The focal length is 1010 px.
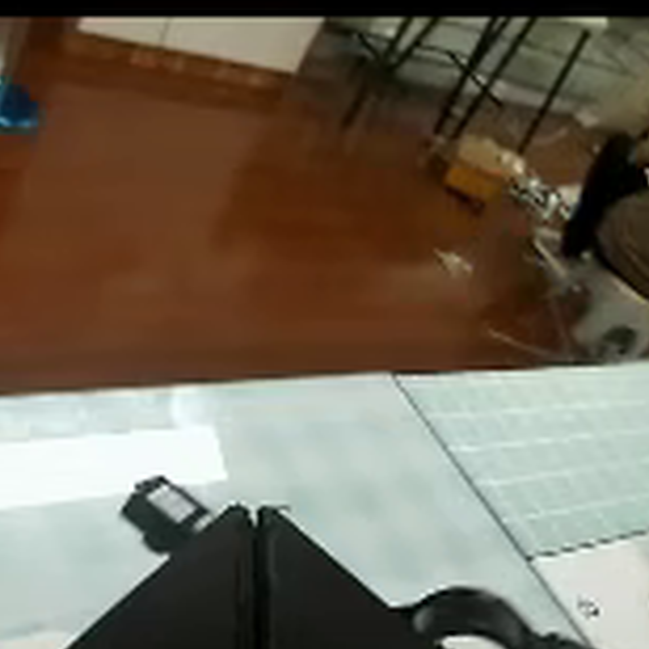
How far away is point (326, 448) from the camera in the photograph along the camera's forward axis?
100.3 centimetres

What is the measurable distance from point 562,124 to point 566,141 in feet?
0.24

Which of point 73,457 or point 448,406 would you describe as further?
point 448,406

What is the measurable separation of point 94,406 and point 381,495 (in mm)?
294

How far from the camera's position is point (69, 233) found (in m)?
2.44

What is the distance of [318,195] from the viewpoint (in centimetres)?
321.3

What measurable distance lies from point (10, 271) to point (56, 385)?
0.35 meters

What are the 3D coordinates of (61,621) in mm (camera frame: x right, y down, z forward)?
(-189, 214, 709)

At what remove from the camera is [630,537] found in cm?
114.9

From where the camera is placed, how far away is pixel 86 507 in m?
0.80

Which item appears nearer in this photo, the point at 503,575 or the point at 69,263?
the point at 503,575

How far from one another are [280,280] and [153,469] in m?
1.89

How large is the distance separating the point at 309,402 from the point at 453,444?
0.583ft

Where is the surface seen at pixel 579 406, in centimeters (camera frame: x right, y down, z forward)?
(32.9, 10.7, 132.4)

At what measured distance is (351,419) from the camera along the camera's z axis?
3.485 feet

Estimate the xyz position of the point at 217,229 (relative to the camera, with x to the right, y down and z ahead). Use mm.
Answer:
(-294, -259, 2775)

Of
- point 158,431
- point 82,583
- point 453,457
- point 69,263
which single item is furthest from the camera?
point 69,263

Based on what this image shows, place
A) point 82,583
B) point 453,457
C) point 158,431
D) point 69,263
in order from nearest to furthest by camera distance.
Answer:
point 82,583 < point 158,431 < point 453,457 < point 69,263

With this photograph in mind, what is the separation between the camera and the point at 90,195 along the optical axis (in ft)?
8.53

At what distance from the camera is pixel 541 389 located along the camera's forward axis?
1.30 m

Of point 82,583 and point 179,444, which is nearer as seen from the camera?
point 82,583

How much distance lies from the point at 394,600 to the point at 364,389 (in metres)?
0.28

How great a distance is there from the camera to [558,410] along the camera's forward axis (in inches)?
50.62
